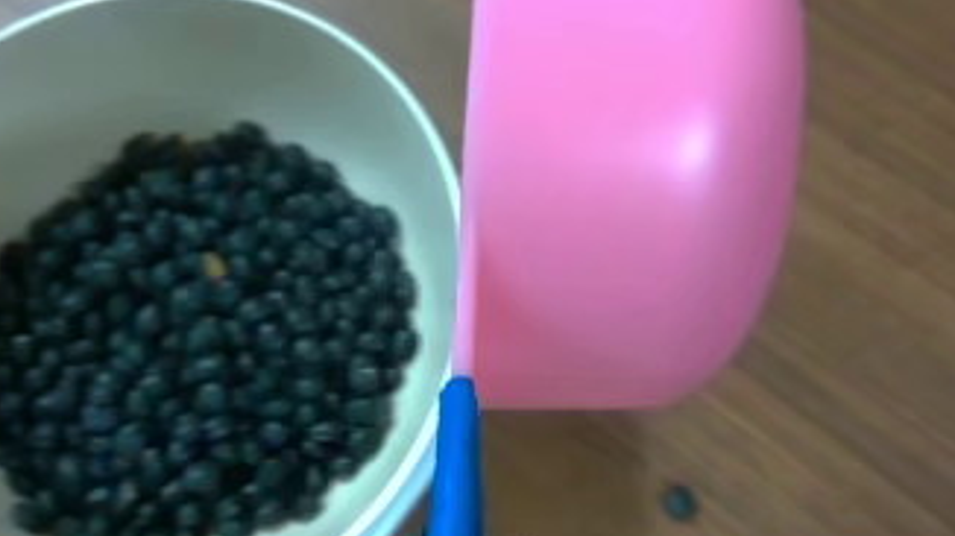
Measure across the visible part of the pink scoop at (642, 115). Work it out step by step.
Real size ≈ 3.8 cm
Edge pixels: (470, 103), (797, 126)
Size in the image = √((797 − 470)² + (126 − 103)²) = 328 px
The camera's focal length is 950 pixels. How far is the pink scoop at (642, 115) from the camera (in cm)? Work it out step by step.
Distance = focal length × real size / size in the image = 950 × 3.8 / 328 = 11.0 cm
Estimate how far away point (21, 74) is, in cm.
26.8
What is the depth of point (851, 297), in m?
0.324
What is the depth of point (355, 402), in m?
0.270
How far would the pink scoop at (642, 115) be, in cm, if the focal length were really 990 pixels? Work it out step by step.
Distance = focal length × real size / size in the image = 990 × 3.8 / 328 = 11.5 cm
